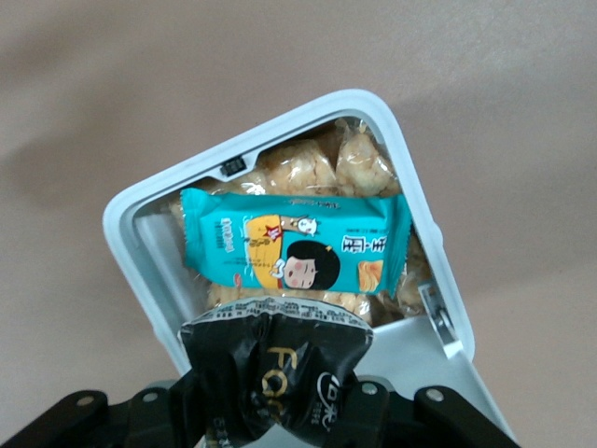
The physical width of the teal packet located at (x=342, y=245) comes out to 1.9 in.
The physical length of the teal packet located at (x=342, y=245) comes to roughly 4.4 in.
The Euclidean distance from the teal packet located at (x=342, y=245) to the container located at (x=420, y=352) measures 2.5 in.
For the teal packet located at (x=342, y=245) versus the black snack packet located at (x=274, y=359), the deeper object is the teal packet.
